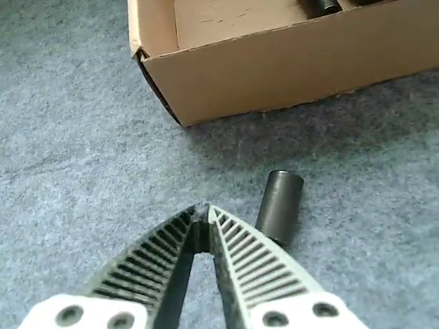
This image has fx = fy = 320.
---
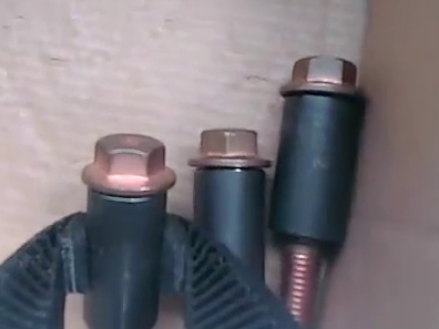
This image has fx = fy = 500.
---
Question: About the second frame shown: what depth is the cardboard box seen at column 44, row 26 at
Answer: about 5.8 in

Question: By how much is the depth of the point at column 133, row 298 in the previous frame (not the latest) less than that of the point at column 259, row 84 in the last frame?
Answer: 2.5 in

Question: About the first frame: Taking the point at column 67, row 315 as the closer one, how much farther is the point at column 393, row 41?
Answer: about 3.0 in

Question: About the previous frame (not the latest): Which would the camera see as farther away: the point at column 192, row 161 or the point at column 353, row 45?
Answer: the point at column 192, row 161

